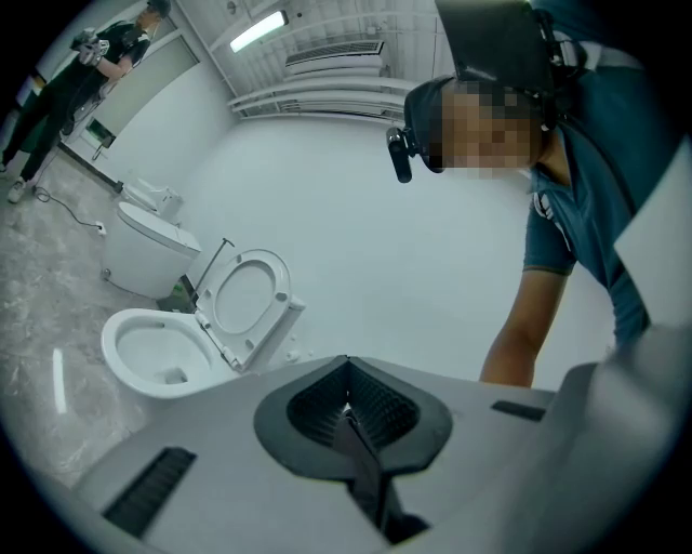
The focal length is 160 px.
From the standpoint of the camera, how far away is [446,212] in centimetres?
98.6

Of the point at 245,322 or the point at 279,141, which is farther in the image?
the point at 279,141

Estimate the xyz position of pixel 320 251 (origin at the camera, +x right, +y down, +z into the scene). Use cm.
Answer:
(-16.7, -15.7, 106.0)

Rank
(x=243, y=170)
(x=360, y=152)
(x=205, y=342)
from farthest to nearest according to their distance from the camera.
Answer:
1. (x=243, y=170)
2. (x=360, y=152)
3. (x=205, y=342)

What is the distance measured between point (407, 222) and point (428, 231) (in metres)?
0.152

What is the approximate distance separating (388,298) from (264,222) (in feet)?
3.720

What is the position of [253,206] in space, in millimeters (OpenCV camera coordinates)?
(-859, -646, 1339)

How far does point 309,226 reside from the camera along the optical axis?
3.729ft

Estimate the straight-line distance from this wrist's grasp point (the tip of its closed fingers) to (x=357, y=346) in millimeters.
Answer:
813

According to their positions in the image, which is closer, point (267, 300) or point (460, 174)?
point (267, 300)

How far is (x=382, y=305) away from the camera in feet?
2.914

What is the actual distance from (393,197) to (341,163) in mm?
612

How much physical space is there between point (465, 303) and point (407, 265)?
0.405m

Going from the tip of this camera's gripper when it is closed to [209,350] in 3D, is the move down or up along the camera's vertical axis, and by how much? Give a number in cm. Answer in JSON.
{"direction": "down", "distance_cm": 21.9}

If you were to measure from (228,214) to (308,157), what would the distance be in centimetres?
99.2

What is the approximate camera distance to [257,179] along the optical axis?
1.473 meters

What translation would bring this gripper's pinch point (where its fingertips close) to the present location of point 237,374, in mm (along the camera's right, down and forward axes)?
(-384, 292, 345)

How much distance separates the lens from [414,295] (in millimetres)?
871

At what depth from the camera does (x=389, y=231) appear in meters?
1.017

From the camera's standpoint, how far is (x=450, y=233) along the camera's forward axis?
0.939 meters

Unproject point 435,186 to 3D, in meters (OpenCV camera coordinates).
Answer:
(0.677, -0.676, 1.065)

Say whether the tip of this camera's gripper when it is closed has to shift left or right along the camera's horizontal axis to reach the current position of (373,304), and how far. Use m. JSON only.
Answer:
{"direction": "right", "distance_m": 0.146}

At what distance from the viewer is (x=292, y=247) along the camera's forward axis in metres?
1.113

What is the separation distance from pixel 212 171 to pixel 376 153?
8.116 feet

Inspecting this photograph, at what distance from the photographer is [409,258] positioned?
3.090 feet

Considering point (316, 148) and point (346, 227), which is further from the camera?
point (316, 148)

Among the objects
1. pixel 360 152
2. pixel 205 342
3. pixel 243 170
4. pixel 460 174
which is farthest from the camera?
pixel 243 170
